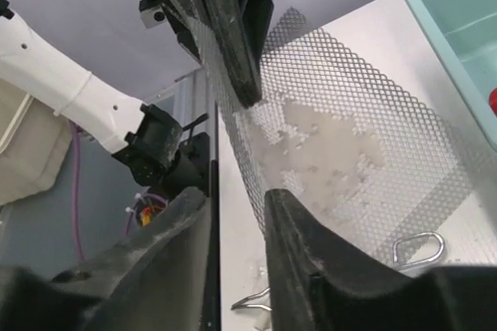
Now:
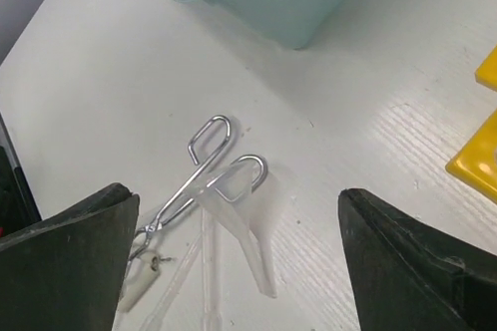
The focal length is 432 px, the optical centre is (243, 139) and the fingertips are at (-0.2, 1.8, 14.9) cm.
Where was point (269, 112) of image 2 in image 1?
[489, 258]
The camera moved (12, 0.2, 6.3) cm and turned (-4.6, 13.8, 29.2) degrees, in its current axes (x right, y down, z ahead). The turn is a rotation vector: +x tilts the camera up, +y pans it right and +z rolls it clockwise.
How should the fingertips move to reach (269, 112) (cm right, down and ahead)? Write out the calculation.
In image 1: (489, 258)
Lens distortion: small
Without the rotation = (489, 258) rotated by (4.6, -13.8, -29.2) degrees = (383, 117)
Disparity in x = 383 - 269 = 114 px
Pixels from centre = 383 - 243 = 140 px
Depth = (focal length * move right - pixels from centre * move ahead) / disparity = (432 * 12 - 140 * 6.3) / 114 = (5184 - 882) / 114 = 4302 / 114 = 37.7 cm
Right of the camera = (x - centre x) * depth / focal length = (269 - 243) * 37.7 / 432 = 2.3 cm
Down from the camera = (y - centre y) * depth / focal length = (112 - 139) * 37.7 / 432 = -2.4 cm
From the fingertips = (right, down, depth) - fingertips = (2.3, -2.4, 37.7) - (-0.2, 1.8, 14.9) = (2.5, -4.2, 22.8) cm
Between the fingers? no
